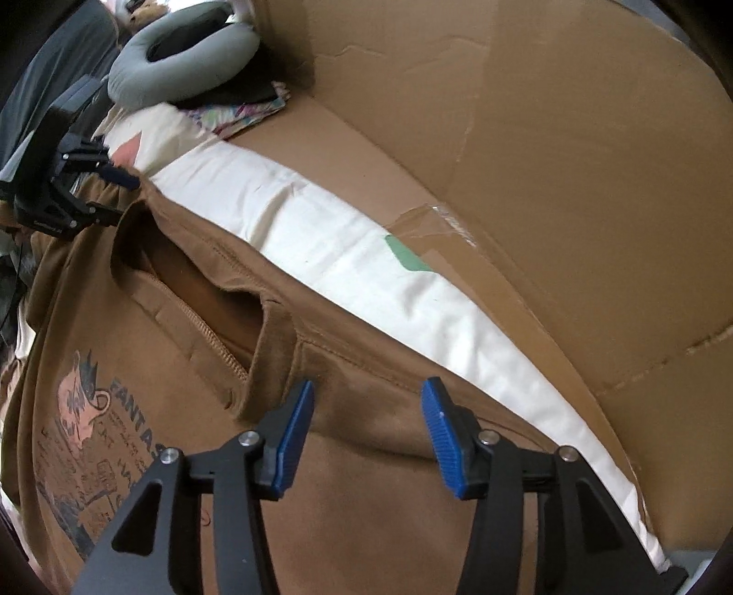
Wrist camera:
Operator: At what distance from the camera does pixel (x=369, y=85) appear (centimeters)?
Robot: 24.8 centimeters
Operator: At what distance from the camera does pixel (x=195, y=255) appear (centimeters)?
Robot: 17.2 centimeters
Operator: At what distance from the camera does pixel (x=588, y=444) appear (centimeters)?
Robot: 13.2 centimeters
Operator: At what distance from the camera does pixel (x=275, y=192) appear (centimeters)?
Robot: 23.0 centimeters
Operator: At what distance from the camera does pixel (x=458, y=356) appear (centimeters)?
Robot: 16.7 centimeters
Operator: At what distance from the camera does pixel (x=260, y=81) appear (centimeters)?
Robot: 30.6 centimeters
